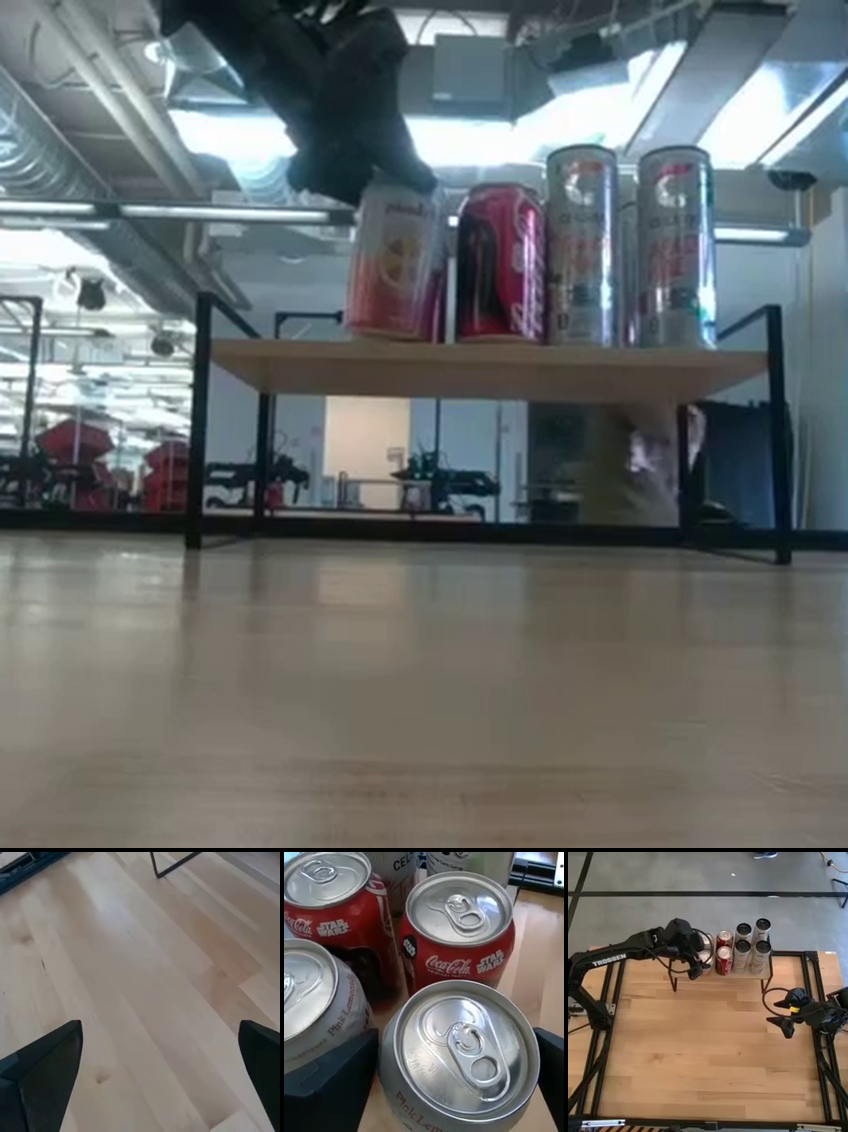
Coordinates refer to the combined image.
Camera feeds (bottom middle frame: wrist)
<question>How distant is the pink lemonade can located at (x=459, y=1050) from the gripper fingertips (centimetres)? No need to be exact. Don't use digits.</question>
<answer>two centimetres</answer>
